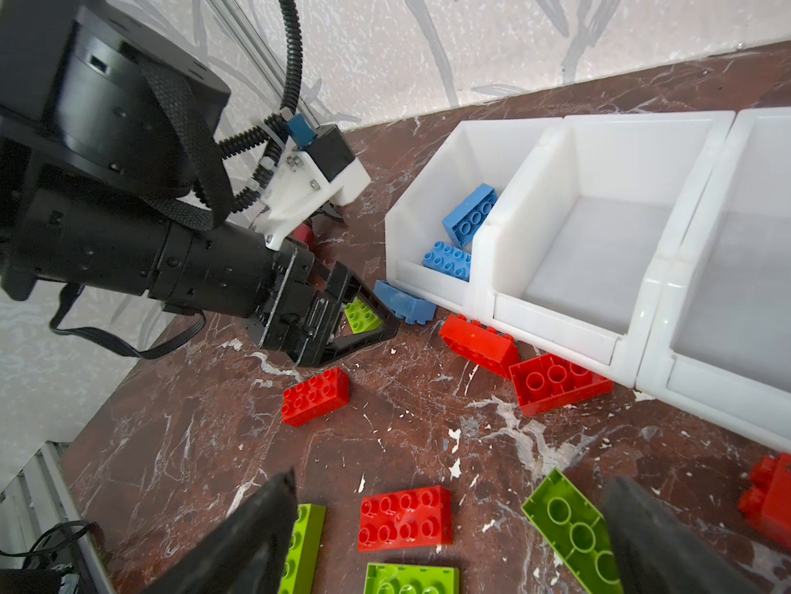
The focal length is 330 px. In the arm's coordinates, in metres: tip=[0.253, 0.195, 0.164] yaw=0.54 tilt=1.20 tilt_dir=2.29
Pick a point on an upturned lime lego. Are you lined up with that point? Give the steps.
Upturned lime lego: pixel (574, 525)
Going straight down, the gripper lands at: (545, 545)
Error right in the picture ≈ 0.021 m
Error up in the picture ≈ 0.006 m
Picture right, in the arm's axes = (cos(yaw), sin(yaw)) = (cos(0.54), sin(0.54)) = (0.858, 0.514)
Picture up, in the arm's axes = (-sin(yaw), cos(yaw)) = (-0.514, 0.858)
Move = error right · picture right + error up · picture up = 0.021 · (0.858, 0.514) + 0.006 · (-0.514, 0.858) = (0.015, 0.016) m
Goal = tip + move = (0.253, 0.195) + (0.015, 0.016) = (0.268, 0.211) m
Length of the move = √(0.015² + 0.016²) = 0.022 m
Lined up (within 0.02 m)? 0.022 ≥ 0.02, so no
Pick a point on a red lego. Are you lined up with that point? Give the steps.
Red lego: pixel (405, 516)
Going straight down, the gripper lands at: (545, 545)
Error right in the picture ≈ -0.088 m
Error up in the picture ≈ 0.018 m
Picture right, in the arm's axes = (cos(yaw), sin(yaw)) = (cos(0.54), sin(0.54)) = (0.858, 0.514)
Picture up, in the arm's axes = (-sin(yaw), cos(yaw)) = (-0.514, 0.858)
Move = error right · picture right + error up · picture up = -0.088 · (0.858, 0.514) + 0.018 · (-0.514, 0.858) = (-0.085, -0.030) m
Goal = tip + move = (0.253, 0.195) + (-0.085, -0.030) = (0.168, 0.165) m
Length of the move = √((-0.085)² + (-0.030)²) = 0.090 m
Lined up (within 0.02 m)? 0.090 ≥ 0.02, so no
